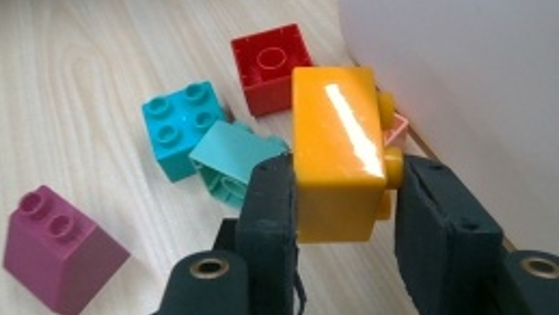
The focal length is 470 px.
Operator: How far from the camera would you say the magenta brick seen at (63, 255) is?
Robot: Somewhere near 15.6 centimeters.
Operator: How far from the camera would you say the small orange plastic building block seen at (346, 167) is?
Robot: Somewhere near 9.8 centimeters.
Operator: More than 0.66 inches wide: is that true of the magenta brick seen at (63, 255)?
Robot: Yes
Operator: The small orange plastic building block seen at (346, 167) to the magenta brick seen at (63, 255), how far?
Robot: Around 11.1 centimeters, point to point.
